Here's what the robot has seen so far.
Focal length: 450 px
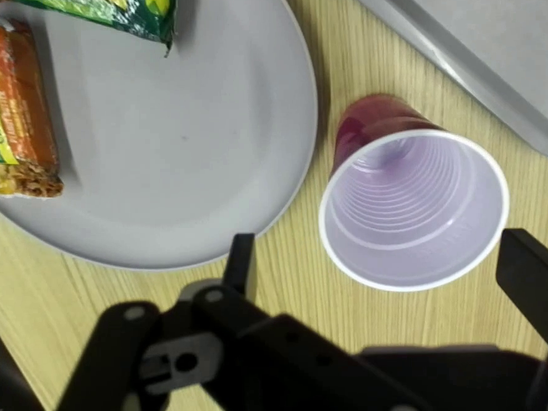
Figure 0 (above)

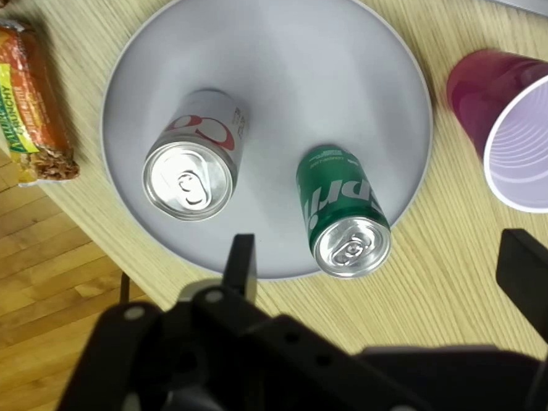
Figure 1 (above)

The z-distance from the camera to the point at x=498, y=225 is 421 mm.
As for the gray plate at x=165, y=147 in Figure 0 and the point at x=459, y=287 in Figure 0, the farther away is the point at x=459, y=287 in Figure 0.
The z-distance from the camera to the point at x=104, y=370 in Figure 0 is 92 mm.
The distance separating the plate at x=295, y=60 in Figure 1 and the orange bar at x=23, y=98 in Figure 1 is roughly 197 mm.
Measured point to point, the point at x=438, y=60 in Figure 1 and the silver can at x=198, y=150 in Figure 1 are 203 mm apart.
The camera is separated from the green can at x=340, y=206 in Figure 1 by 296 mm.
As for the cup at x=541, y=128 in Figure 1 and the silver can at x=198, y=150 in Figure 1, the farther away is the cup.
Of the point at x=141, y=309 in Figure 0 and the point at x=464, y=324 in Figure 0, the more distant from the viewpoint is the point at x=464, y=324 in Figure 0.
